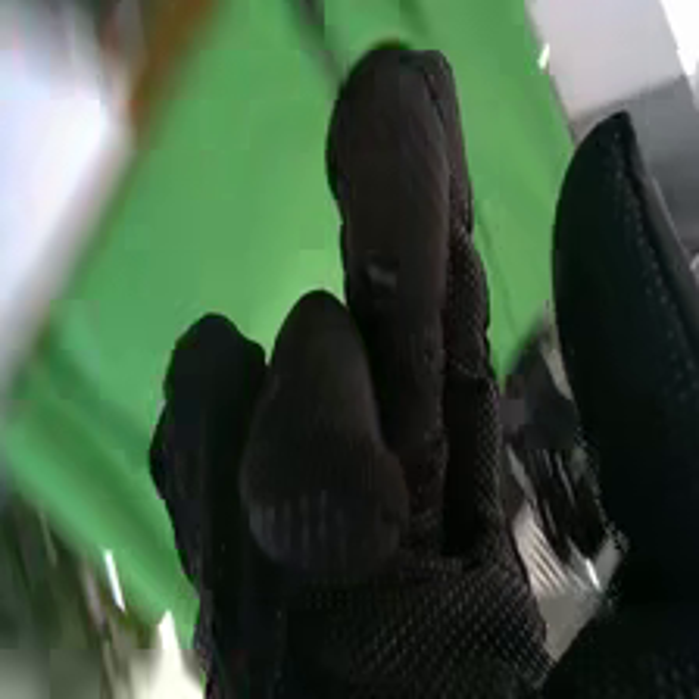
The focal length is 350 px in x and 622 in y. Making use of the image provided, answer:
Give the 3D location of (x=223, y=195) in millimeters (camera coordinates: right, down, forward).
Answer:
(-439, -289, 1189)

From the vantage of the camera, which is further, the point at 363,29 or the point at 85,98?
the point at 363,29

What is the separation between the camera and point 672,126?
258.1 cm

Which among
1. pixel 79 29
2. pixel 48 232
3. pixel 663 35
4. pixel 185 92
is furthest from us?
pixel 663 35

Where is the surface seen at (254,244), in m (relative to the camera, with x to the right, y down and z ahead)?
(-0.346, -0.202, 1.239)

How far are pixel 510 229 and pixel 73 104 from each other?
143.4 centimetres

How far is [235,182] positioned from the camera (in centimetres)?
118.8

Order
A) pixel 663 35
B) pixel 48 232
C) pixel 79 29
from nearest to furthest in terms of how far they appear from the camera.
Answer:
pixel 79 29 < pixel 48 232 < pixel 663 35

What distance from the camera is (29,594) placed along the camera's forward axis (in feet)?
7.67

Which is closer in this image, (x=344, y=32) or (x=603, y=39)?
(x=344, y=32)

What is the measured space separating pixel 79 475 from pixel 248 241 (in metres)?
0.75

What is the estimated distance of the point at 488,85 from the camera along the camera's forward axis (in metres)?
1.28

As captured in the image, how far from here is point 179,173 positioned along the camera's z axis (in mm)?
1155

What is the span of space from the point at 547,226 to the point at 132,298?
1.58 m

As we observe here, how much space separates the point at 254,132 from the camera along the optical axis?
117.1 centimetres

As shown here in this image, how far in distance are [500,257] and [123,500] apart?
5.044 feet

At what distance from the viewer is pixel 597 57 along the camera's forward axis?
263.8cm

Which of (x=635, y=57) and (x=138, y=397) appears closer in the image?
(x=138, y=397)

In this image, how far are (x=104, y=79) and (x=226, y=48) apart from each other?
0.96m

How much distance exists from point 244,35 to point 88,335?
779 millimetres

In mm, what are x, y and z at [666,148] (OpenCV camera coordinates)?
(2377, -848, 2652)

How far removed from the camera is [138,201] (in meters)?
1.15

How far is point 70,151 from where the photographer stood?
0.29m
